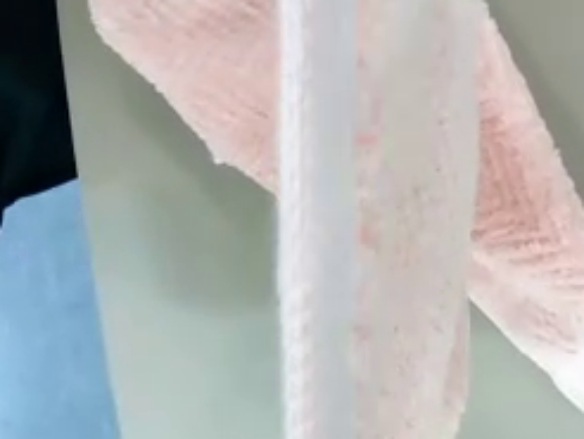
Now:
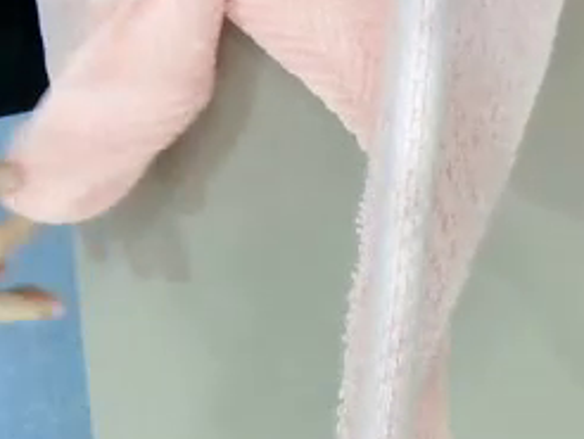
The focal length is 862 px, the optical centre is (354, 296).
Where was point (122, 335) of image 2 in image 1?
[142, 316]
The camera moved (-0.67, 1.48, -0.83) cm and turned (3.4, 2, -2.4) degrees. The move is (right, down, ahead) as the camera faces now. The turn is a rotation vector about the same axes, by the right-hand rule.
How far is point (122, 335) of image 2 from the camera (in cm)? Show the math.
Match in image 1: (142, 316)
Lens distortion: too large to triangulate
Depth by eye ≈ 59.5 cm
